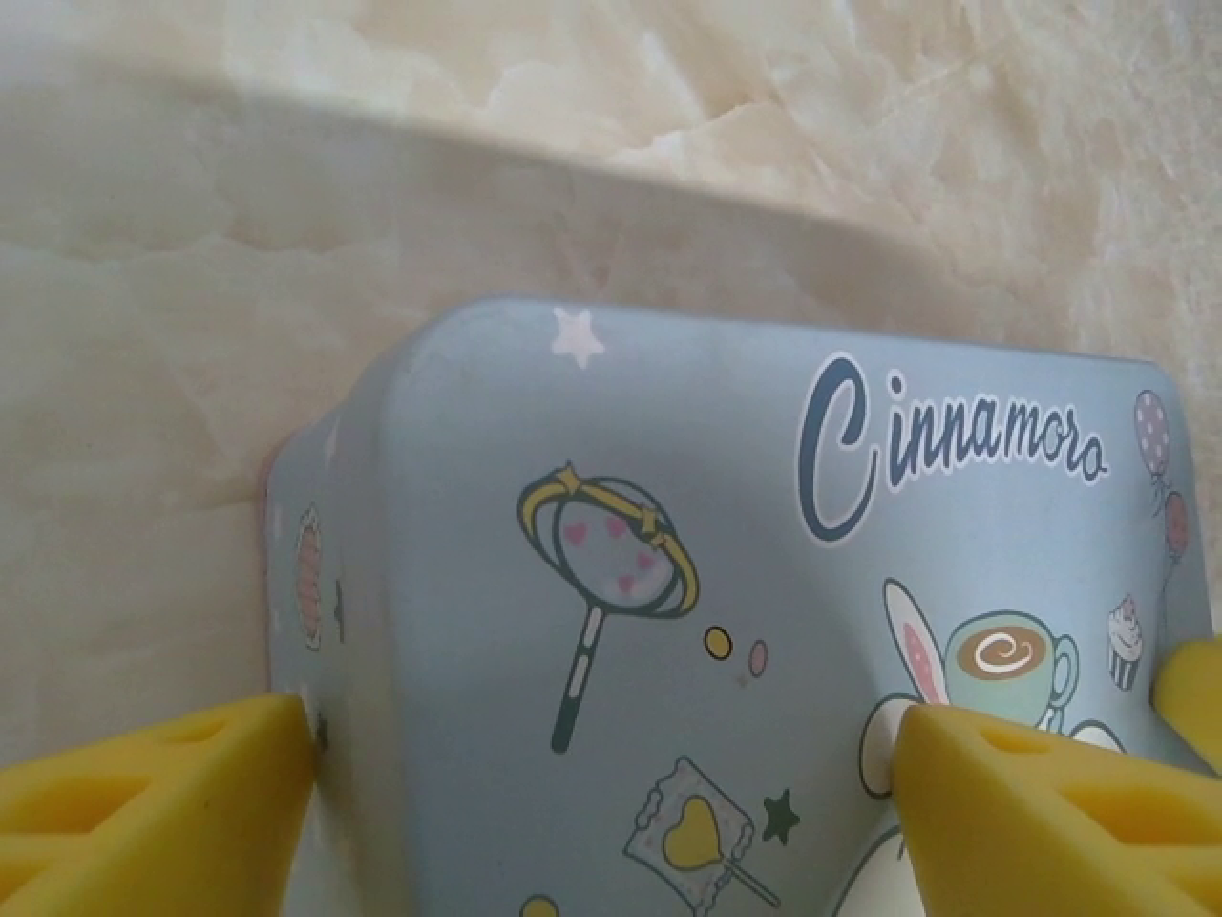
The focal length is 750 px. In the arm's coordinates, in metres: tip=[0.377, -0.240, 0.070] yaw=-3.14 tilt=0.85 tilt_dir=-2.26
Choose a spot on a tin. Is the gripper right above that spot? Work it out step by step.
Tin: pixel (631, 574)
Spot straight below the gripper: (604, 739)
Gap right in the picture ≈ -0.012 m (as if seen from straight overhead; perspective puts the point's pixel right of the landing spot)
Gap up in the picture ≈ 0.020 m
Picture right, in the arm's axes = (cos(yaw), sin(yaw)) = (cos(-3.14), sin(-3.14)) = (-1.000, -0.002)
Picture up, in the arm's axes = (-sin(yaw), cos(yaw)) = (0.002, -1.000)
Move = gap right × picture right + gap up × picture up = -0.012 × (-1.000, -0.002) + 0.020 × (0.002, -1.000) = (0.012, -0.020) m
New position = tip + move = (0.377, -0.240) + (0.012, -0.020) = (0.389, -0.260) m
Length of the move = √(0.012² + (-0.020)²) = 0.023 m
Lined up (within 0.02 m)? 0.023 ≥ 0.02, so no
